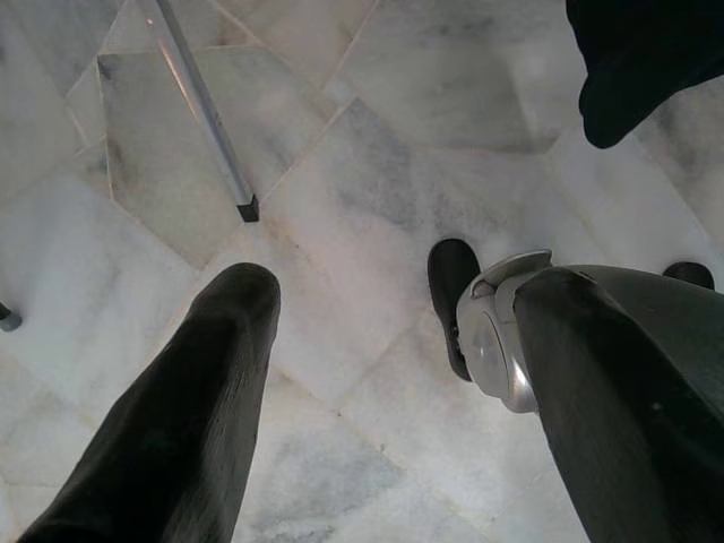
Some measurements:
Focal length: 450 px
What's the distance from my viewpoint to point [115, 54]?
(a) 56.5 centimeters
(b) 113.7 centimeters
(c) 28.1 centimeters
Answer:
a
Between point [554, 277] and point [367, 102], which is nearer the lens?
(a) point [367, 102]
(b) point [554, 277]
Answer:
b
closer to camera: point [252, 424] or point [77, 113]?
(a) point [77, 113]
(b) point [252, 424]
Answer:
b
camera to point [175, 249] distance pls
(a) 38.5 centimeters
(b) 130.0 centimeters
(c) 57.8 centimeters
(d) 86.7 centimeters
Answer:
c
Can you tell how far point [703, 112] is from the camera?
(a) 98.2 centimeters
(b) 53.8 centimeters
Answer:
b
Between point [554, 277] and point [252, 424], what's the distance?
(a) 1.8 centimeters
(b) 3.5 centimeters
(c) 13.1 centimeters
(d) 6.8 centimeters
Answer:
d
